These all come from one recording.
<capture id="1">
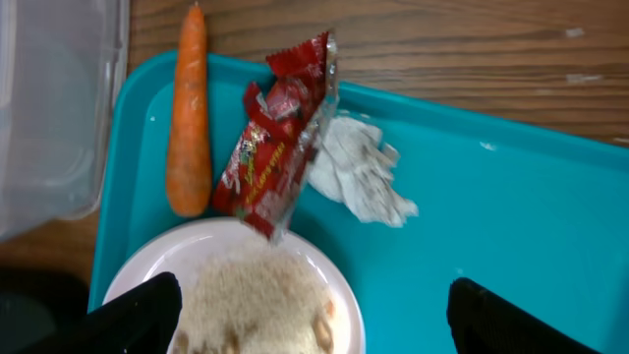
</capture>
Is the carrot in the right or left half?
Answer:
left
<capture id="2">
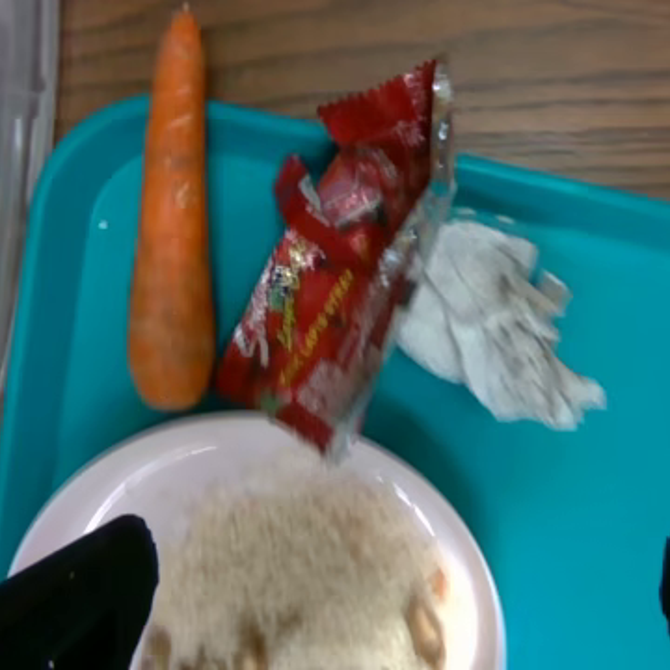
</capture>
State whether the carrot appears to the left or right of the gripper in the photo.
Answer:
left
